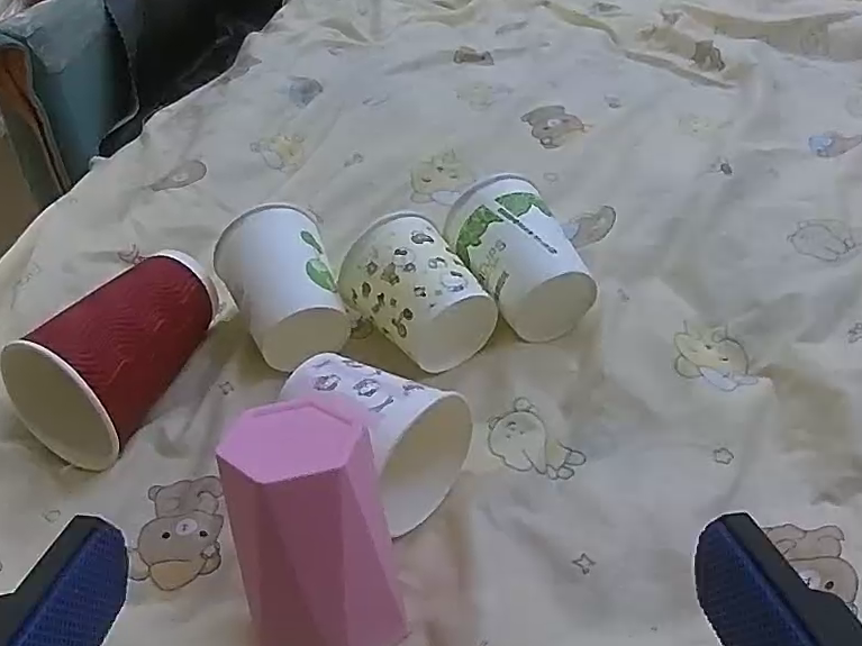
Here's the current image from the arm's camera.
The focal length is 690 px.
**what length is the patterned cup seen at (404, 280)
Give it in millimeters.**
91

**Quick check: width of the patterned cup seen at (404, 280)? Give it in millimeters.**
57

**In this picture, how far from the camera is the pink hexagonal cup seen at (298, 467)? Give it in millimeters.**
216

